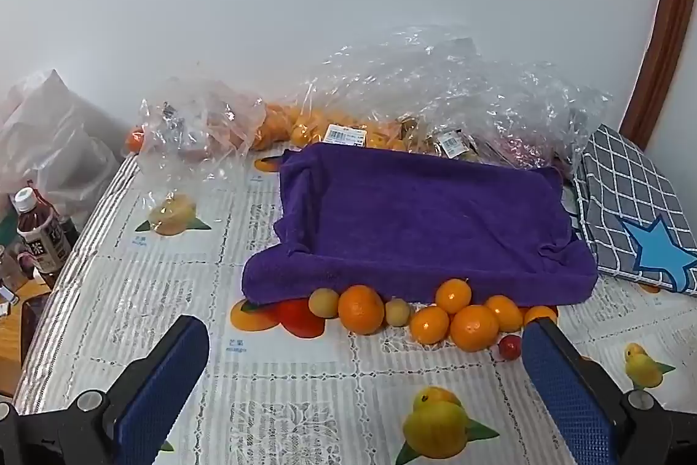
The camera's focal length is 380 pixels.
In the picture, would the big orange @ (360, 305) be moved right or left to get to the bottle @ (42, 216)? left
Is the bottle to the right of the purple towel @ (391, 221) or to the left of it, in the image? left
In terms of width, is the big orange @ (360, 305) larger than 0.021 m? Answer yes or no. yes
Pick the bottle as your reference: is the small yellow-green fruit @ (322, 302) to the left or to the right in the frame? right
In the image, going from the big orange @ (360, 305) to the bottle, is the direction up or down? up
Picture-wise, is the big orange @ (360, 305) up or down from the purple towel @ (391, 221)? down
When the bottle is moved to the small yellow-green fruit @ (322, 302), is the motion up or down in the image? down
